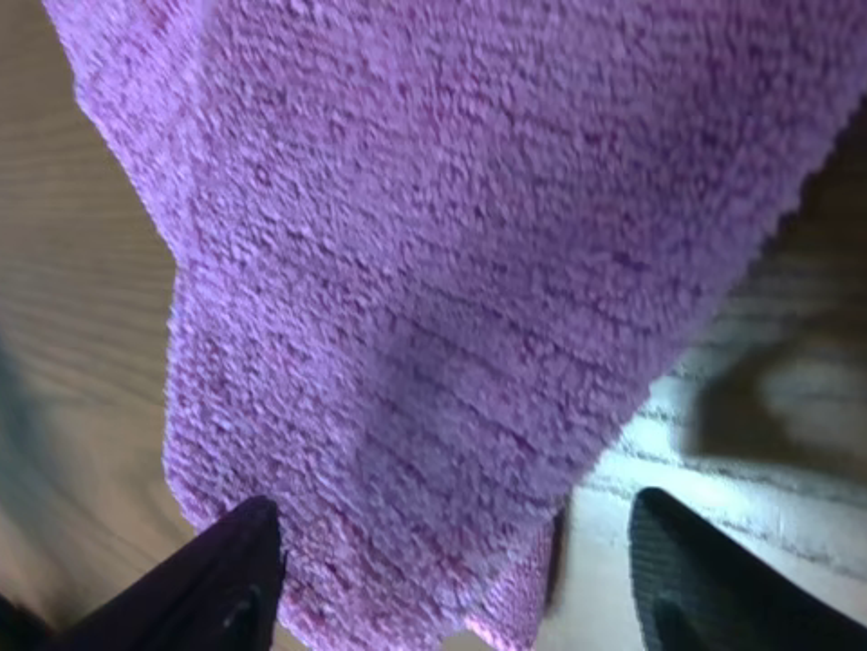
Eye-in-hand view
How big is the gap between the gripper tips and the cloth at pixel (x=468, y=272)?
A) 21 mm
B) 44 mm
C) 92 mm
B)
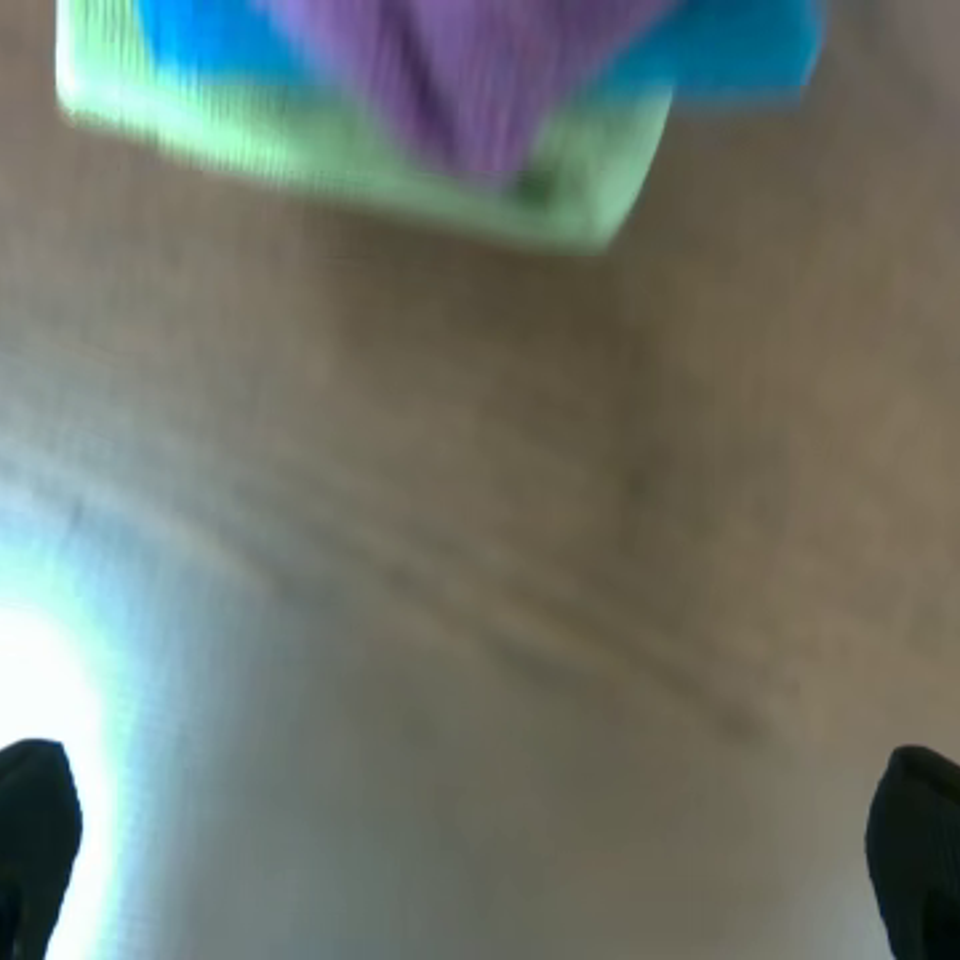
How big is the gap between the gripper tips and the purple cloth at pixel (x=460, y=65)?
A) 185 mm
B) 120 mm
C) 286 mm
B)
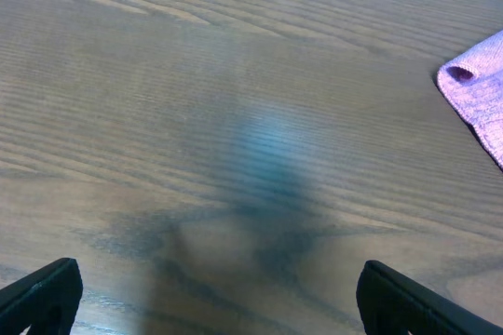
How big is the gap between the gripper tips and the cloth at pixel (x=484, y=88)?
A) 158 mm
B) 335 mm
B)
